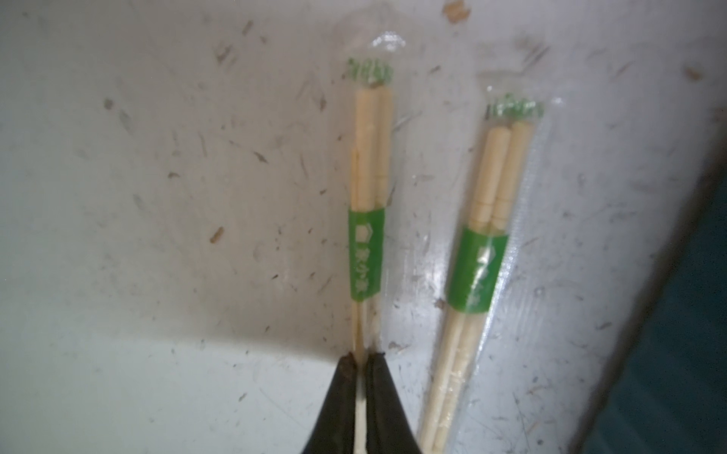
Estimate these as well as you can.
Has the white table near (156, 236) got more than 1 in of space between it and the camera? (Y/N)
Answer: Y
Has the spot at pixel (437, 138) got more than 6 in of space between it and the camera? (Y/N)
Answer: N
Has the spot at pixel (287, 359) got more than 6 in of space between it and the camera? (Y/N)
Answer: N
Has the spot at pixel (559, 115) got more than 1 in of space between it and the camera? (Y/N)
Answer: Y
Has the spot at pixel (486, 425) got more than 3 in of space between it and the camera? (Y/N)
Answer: Y
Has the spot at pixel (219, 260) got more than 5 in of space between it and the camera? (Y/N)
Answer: N
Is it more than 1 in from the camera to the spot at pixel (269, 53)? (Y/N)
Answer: Y
